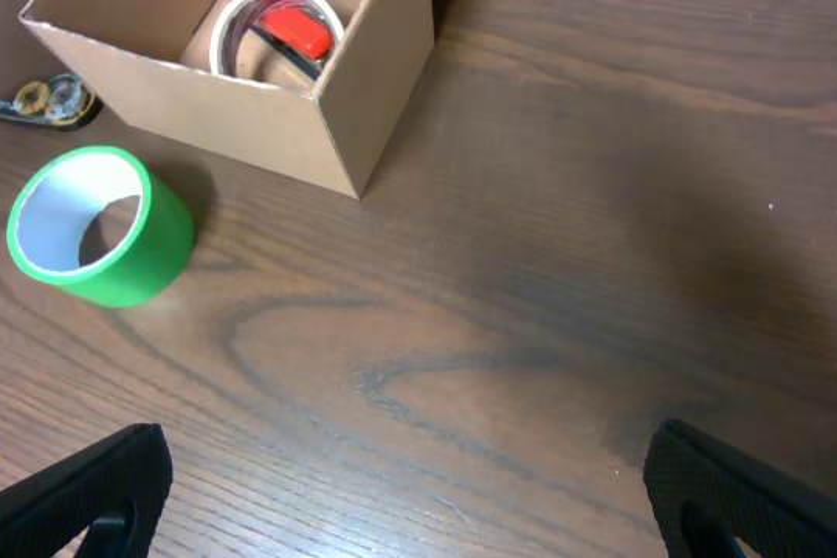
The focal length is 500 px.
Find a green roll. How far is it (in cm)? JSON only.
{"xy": [96, 175], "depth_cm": 31.6}
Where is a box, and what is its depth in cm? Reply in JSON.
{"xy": [307, 132], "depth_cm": 26.0}
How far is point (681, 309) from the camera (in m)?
0.28
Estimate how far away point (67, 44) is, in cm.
27.8
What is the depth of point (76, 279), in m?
0.27
